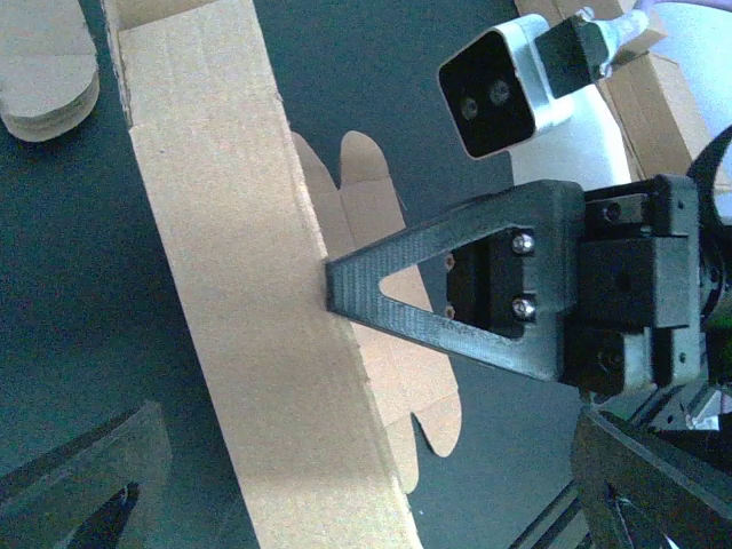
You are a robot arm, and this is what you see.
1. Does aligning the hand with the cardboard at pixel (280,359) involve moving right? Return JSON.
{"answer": false}
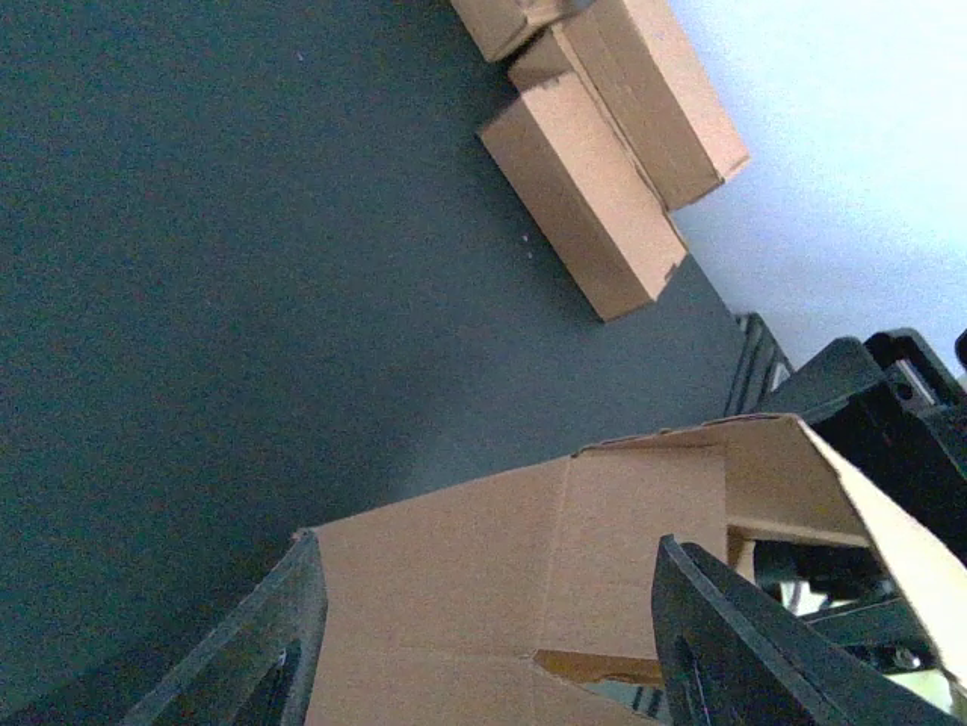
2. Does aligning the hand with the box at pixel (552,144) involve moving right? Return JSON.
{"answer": true}
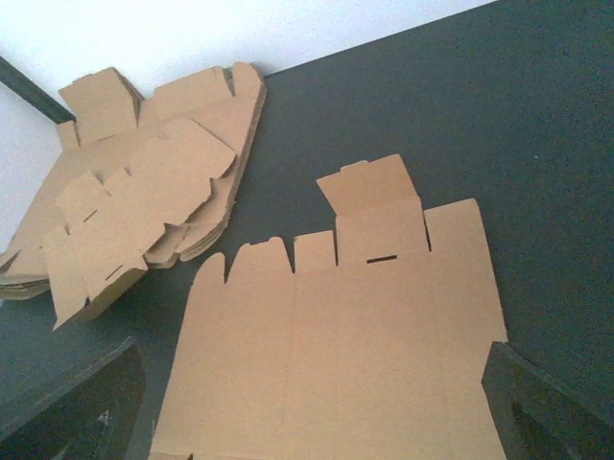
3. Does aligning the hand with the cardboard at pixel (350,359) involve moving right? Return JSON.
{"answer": true}
